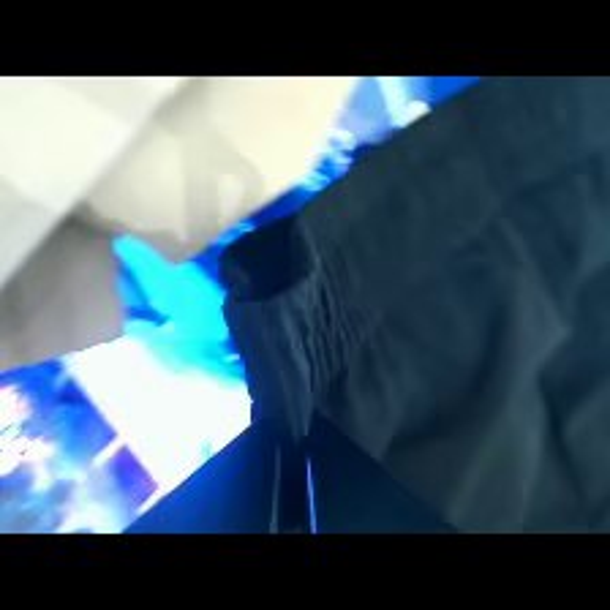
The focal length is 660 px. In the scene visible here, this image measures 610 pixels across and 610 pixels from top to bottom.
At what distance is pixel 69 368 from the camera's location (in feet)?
0.618

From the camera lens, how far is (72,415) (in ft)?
0.623

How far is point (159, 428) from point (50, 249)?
7.5 cm

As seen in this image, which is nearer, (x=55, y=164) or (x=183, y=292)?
(x=55, y=164)

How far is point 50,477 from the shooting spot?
0.615 ft

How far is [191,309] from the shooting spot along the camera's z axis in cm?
20.8

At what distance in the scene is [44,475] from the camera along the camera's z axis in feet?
0.612

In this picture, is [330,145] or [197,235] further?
[330,145]

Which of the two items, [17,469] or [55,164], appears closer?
[55,164]

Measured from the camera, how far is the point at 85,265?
159 mm

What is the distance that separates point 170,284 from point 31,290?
0.056 meters

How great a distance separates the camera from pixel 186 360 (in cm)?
20.9

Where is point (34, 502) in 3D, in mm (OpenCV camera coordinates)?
(-71, 53, 185)

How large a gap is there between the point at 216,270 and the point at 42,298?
0.222ft

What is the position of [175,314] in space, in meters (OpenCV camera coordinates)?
(-0.034, 0.000, 0.206)

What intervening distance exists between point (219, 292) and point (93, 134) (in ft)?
0.320

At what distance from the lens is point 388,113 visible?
252mm

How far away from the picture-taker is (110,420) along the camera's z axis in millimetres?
197

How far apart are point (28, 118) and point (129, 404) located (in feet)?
0.354

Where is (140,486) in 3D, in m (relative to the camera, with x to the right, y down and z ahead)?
(-0.045, 0.053, 0.204)

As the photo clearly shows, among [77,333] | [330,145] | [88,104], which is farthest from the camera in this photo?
[330,145]

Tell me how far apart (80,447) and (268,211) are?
9.9 centimetres

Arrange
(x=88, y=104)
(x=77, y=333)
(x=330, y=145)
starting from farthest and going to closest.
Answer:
(x=330, y=145)
(x=77, y=333)
(x=88, y=104)
